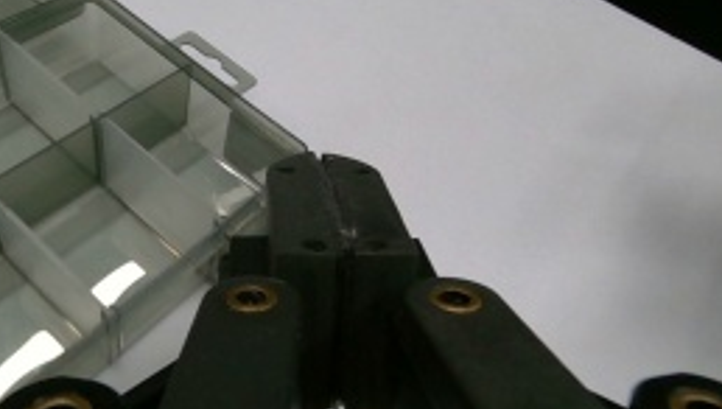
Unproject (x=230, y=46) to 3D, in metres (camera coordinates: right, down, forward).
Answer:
(-0.069, -0.084, 0.316)

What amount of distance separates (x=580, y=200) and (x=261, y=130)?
0.172 m

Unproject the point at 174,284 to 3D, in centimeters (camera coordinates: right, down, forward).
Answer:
(-6.3, 2.7, 19.9)

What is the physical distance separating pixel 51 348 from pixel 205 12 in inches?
7.97

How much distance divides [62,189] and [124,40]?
77 mm

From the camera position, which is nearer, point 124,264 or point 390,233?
point 390,233

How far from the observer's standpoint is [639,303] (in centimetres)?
29.1

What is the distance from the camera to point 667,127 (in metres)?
0.378

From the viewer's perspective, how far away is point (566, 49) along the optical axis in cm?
40.0

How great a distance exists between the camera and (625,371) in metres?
0.266

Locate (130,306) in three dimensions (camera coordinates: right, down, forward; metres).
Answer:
(-0.071, 0.031, 0.178)

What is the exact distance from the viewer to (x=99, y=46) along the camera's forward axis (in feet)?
0.900

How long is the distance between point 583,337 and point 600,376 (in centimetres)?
1.7

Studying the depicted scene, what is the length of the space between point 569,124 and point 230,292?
0.314 metres

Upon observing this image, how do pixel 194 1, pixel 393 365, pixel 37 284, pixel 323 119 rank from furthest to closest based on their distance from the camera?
pixel 194 1 → pixel 323 119 → pixel 37 284 → pixel 393 365

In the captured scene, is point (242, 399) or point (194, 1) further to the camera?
point (194, 1)

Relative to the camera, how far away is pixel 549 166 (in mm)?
329

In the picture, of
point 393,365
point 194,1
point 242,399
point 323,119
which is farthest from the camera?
point 194,1

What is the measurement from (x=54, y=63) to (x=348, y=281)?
245 mm

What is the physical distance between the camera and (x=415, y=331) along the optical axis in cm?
7.4

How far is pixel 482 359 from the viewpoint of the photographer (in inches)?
2.62

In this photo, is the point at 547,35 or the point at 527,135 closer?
the point at 527,135

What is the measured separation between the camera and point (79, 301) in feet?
0.598
